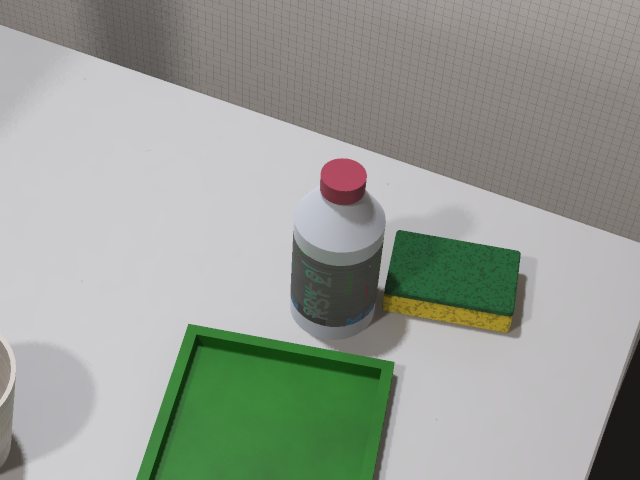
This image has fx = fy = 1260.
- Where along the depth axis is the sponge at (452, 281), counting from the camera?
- It's 90.6 cm away.
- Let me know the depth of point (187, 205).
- Point (187, 205) sits about 97.7 cm away.
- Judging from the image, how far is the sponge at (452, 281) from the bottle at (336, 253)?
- I get 11.7 cm.
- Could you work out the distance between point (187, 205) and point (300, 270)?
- Around 15.5 cm.
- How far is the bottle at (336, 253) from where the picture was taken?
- Around 82.8 cm.
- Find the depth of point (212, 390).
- It's 86.0 cm away.
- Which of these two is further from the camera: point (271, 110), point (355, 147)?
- Point (271, 110) is further.
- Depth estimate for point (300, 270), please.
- 86.0 cm from the camera.
